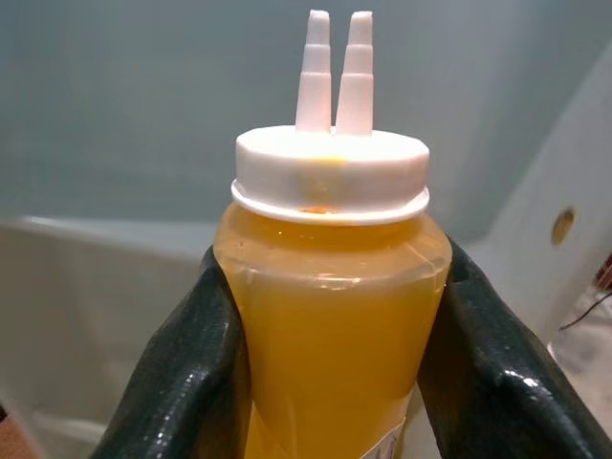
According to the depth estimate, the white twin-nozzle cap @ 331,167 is 0.057 meters from the camera.
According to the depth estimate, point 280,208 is 0.060 meters from the camera.
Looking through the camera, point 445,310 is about 0.065 meters away.
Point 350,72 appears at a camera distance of 0.065 meters.
